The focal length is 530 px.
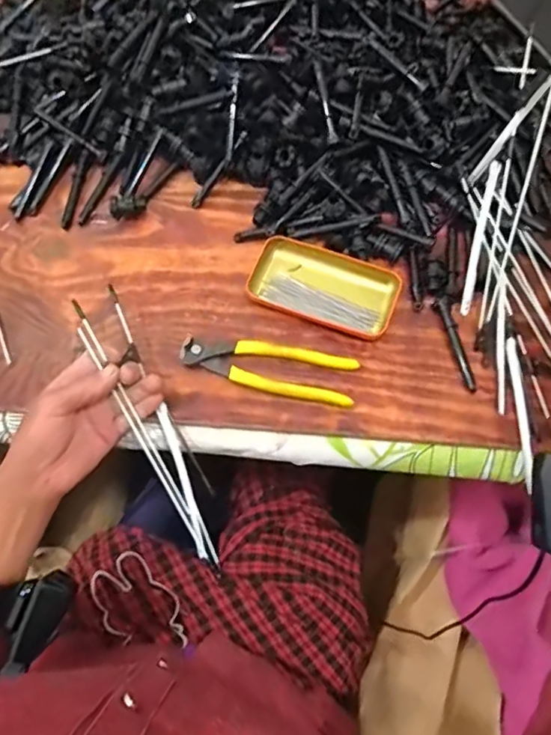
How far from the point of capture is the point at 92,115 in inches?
23.90

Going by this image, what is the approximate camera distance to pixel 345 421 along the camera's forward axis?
19.46 inches

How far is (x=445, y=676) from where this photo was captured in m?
0.757

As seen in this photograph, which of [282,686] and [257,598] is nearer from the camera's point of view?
[282,686]

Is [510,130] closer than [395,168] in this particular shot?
Yes

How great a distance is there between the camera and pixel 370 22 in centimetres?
65.0

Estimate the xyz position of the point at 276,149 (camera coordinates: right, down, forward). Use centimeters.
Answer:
(0.1, -23.8, 58.0)

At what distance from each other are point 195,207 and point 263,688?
1.629 feet

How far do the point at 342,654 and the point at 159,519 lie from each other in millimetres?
271

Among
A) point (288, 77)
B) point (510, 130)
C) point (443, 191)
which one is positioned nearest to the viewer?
point (510, 130)

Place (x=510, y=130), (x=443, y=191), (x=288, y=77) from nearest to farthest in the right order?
(x=510, y=130)
(x=443, y=191)
(x=288, y=77)

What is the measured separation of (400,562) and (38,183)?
0.734m

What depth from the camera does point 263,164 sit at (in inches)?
22.84

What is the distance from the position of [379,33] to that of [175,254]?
1.200 ft

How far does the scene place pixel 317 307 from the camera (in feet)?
1.778

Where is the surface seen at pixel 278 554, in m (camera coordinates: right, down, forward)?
(0.004, 0.214, 0.612)

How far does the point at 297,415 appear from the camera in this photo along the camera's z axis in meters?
0.500

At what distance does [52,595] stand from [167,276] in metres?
0.318

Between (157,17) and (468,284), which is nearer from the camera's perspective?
(468,284)

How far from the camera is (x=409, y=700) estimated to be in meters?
0.736

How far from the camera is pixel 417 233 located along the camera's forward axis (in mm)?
557

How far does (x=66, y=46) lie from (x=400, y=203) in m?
0.434

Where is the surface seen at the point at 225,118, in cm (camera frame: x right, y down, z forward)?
(-5.3, -26.4, 56.6)
